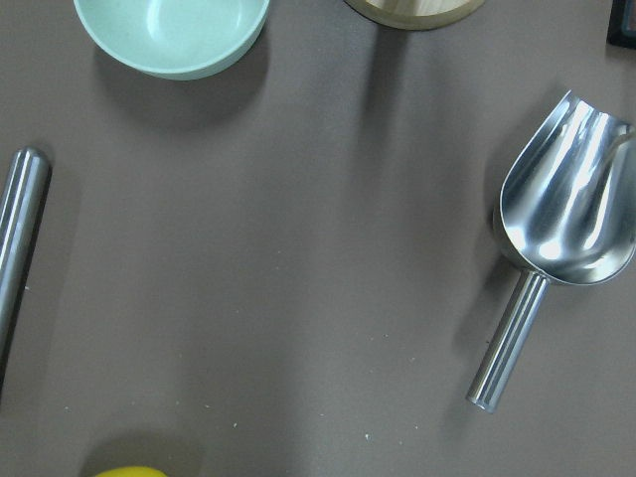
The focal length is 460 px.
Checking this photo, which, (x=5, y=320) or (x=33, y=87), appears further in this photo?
(x=33, y=87)

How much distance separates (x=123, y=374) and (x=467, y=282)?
0.868ft

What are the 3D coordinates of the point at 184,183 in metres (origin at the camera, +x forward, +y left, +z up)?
(0.350, 0.103, 0.041)

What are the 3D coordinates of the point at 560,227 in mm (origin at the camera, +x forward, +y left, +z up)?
(318, -168, 7)

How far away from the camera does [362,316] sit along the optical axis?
34.2cm

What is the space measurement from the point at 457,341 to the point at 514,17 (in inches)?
9.92

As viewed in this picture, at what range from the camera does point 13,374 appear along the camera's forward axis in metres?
0.343

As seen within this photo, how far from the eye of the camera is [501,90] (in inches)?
13.79

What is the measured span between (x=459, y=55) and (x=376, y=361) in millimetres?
241

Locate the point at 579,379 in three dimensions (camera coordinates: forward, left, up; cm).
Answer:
(33.6, -19.1, -10.4)

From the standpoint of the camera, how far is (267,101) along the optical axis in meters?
0.353

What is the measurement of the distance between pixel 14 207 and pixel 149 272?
0.346ft

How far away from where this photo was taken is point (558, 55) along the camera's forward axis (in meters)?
0.351

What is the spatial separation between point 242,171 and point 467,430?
0.834 ft

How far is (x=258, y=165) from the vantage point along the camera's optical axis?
350 mm

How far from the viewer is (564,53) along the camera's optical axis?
1.153ft

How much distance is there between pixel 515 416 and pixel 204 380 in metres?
0.230

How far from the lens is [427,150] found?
348mm

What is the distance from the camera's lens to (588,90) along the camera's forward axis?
349 mm
